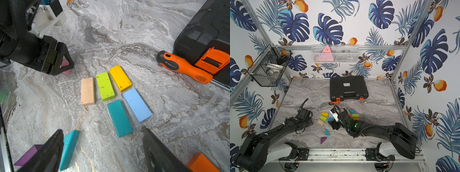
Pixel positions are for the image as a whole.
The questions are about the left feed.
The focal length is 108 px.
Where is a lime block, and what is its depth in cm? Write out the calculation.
Position in the image: (105, 86)
Edges: (100, 73), (109, 99)
Size in the image = √((109 - 100)² + (99 - 73)²) = 28 px
Physical size ≈ 6.2 cm
Distance = focal length × physical size / size in the image = 108 × 6.2 / 28 = 23.9 cm
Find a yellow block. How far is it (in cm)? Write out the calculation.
Position in the image: (120, 78)
Edges: (114, 67), (127, 89)
Size in the image = √((127 - 114)² + (89 - 67)²) = 26 px
Physical size ≈ 6.2 cm
Distance = focal length × physical size / size in the image = 108 × 6.2 / 26 = 25.8 cm
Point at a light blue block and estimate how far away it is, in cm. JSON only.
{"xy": [136, 105], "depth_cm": 21.4}
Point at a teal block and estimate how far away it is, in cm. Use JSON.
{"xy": [119, 118], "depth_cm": 20.6}
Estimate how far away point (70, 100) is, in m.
0.251
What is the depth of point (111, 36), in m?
0.341
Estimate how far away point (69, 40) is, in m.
0.357
